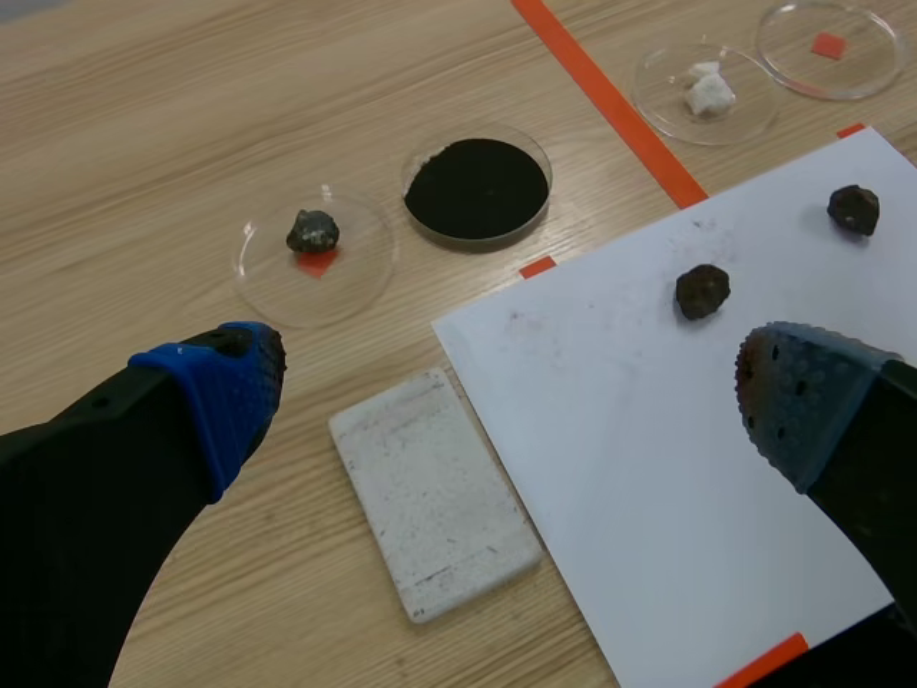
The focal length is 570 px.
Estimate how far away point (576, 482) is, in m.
0.261
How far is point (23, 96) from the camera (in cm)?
39.7
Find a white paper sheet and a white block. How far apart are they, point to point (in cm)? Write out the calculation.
White paper sheet: at (674, 460), depth ≈ 26.2 cm
White block: at (433, 492), depth ≈ 25.0 cm
Offset in the image plane ≈ 11.2 cm
Depth offset = 26.2 - 25.0 = 1.2 cm
Distance = sqrt(offset in the image plane^2 + depth offset^2) = sqrt(11.2^2 + 1.2^2) = 11.3 cm
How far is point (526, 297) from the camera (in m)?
0.304
